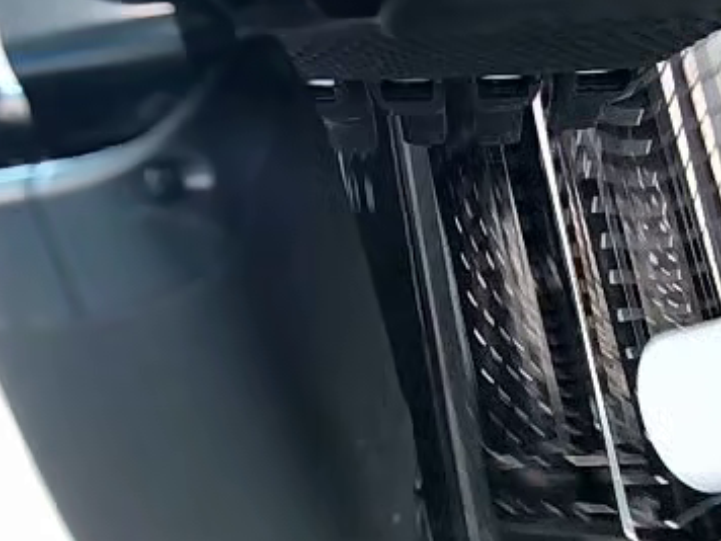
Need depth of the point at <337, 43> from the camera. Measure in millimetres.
Its depth is about 65 millimetres.
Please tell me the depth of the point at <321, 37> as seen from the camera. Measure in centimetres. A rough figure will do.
6 centimetres.
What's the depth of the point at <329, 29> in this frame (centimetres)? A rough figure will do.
Its depth is about 6 centimetres.
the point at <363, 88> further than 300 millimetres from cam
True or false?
false
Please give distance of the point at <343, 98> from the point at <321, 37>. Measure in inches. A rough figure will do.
2 inches
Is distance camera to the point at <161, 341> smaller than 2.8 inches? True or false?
true
